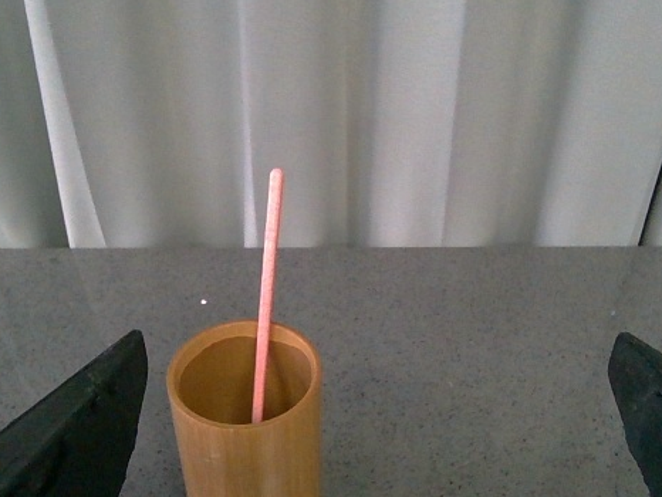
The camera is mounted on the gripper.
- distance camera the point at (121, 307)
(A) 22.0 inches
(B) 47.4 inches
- (A)
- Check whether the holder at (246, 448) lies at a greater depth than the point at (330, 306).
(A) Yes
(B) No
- (B)
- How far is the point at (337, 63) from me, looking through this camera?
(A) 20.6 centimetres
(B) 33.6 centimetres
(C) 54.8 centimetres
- (C)
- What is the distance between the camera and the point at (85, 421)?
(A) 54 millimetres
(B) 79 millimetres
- (B)
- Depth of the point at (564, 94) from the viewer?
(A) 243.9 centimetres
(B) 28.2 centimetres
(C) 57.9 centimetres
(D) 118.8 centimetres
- (C)
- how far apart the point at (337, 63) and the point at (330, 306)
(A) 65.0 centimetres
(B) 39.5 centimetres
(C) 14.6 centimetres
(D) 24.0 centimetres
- (D)
